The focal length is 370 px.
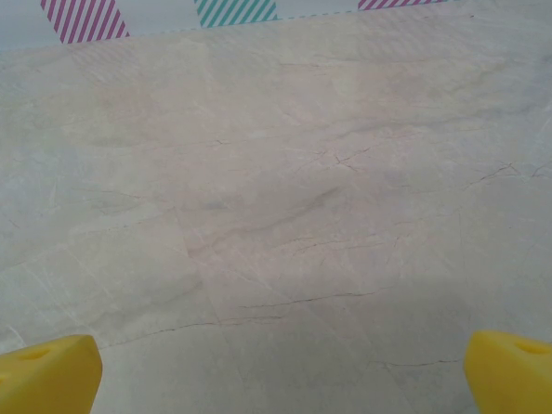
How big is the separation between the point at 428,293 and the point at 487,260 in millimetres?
36

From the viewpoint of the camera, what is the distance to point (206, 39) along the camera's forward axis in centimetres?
37.5

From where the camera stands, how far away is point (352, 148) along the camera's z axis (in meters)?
0.241

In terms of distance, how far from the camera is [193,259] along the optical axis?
0.654ft

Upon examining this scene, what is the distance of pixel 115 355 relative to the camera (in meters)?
0.169

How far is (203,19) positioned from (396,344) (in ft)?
1.287

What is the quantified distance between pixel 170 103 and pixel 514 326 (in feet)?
0.914

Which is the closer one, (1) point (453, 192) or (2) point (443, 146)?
(1) point (453, 192)

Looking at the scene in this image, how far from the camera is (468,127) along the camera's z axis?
24.0 centimetres

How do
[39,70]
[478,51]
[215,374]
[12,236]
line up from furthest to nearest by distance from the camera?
[39,70] > [478,51] > [12,236] > [215,374]

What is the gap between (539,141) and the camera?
22.4cm

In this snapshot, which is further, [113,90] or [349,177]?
[113,90]

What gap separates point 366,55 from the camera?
31.5 centimetres

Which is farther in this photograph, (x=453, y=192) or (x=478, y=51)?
(x=478, y=51)

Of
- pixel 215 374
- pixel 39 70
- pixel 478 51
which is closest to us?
pixel 215 374

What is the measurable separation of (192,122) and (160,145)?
3.2 cm

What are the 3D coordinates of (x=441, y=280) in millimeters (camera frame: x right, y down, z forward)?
(79, 35, 173)

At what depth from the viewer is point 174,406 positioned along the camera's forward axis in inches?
5.96

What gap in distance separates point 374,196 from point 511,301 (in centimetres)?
8.5

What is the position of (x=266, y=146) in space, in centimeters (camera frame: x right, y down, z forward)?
(-0.7, -4.2, 25.4)

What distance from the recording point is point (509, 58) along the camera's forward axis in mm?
285

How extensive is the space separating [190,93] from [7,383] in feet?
0.913

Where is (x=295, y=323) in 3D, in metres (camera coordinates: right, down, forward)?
(0.009, 0.054, 0.168)
